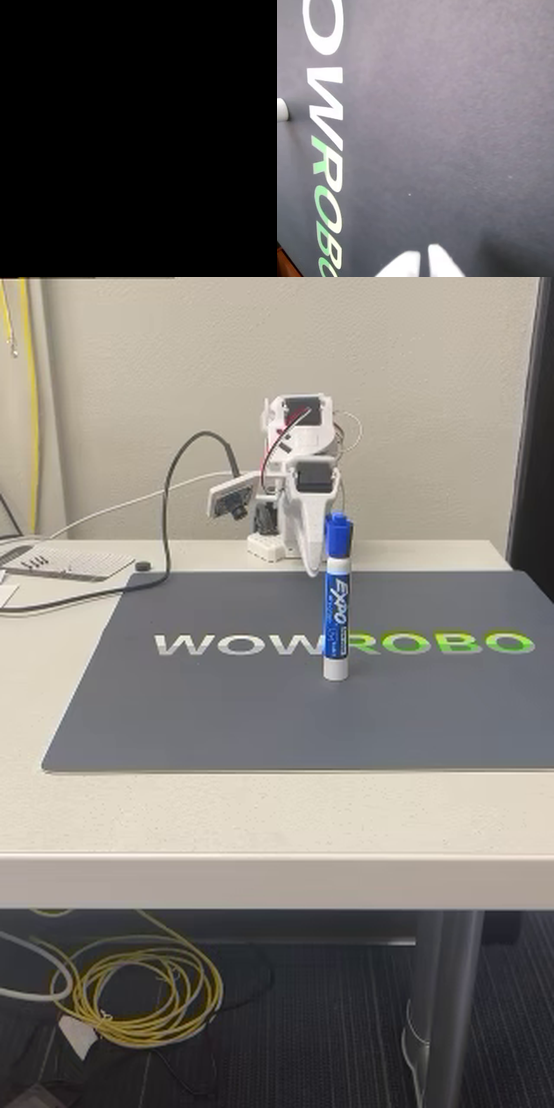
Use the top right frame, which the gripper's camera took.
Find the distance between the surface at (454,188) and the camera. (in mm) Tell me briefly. The camera is 97 mm from the surface at (454,188).
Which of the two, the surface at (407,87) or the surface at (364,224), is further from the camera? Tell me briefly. My answer is the surface at (364,224).
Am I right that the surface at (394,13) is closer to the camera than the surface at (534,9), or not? no
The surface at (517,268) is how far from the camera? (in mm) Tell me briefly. 86 mm or so.
